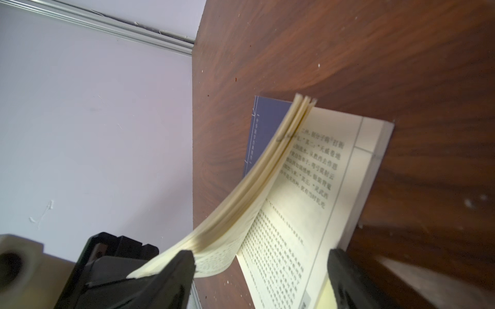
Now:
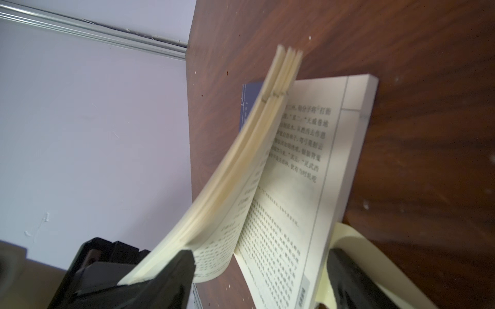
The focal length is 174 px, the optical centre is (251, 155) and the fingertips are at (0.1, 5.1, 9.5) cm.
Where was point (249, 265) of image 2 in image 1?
[251, 269]
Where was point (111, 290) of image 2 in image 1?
[120, 283]
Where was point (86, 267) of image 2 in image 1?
[95, 260]
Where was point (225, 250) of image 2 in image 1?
[228, 256]
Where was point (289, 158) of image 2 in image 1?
[300, 179]
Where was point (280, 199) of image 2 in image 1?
[287, 215]
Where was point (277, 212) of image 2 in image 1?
[283, 226]
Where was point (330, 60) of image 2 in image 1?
[337, 90]
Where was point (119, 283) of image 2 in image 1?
[128, 276]
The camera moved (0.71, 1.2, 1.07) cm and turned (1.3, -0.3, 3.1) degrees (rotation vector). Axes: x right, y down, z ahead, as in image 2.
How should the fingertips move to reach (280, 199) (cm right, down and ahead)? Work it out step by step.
Same point in image 1: (287, 215)
Lens distortion: small, but non-square pixels can throw off triangulation
Estimated depth: about 12.7 cm
Right of the camera: about 2.1 cm
Down from the camera: about 3.0 cm
Offset = (right, down, depth) - fingertips = (2.1, 3.0, 12.7) - (0.1, 5.1, 9.5) = (2.0, -2.1, 3.2) cm
If I closed now, would that point be between the fingertips? no
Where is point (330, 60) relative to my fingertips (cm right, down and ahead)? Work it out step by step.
Same point in image 1: (337, 90)
Lens distortion: small
With the camera's turn undone = (337, 90) rotated by (-1.3, 0.3, -3.1) degrees = (334, 90)
Shift in y = 90 - 60 = 30 px
Pixels from centre = 90 - 155 = -65 px
Depth = (focal length * move down - pixels from centre * move ahead) / shift = (174 * 1.2 - (-65) * 1.07) / 30 = (208.8 - (-69.55)) / 30 = 278.35 / 30 = 9.3 cm
Right of the camera: about 4.2 cm
Down from the camera: about -4.8 cm
Offset = (right, down, depth) - fingertips = (4.2, -4.8, 9.3) - (0.1, 5.1, 9.5) = (4.1, -9.9, -0.2) cm
If I closed now, would that point be between the fingertips? no
